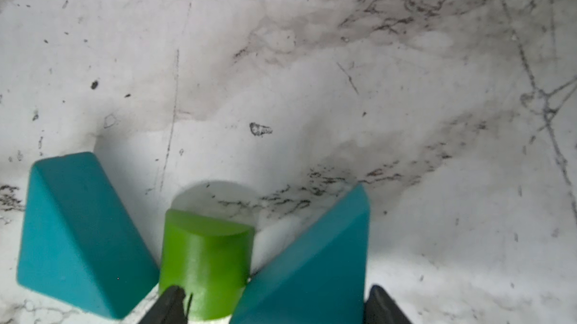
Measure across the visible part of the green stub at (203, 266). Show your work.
Real size ≈ 3.2 cm
Edge pixels: (161, 261), (249, 272)
Size in the image = √((249 − 161)² + (272 − 261)²) = 89 px
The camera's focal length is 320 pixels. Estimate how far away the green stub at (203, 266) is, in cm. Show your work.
Depth = focal length × real size / size in the image = 320 × 3.2 / 89 = 11.5 cm
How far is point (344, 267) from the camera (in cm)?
9.3
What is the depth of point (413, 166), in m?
0.117
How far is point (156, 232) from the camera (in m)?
0.133
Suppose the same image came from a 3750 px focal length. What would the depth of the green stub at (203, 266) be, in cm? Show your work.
Depth = focal length × real size / size in the image = 3750 × 3.2 / 89 = 134.8 cm
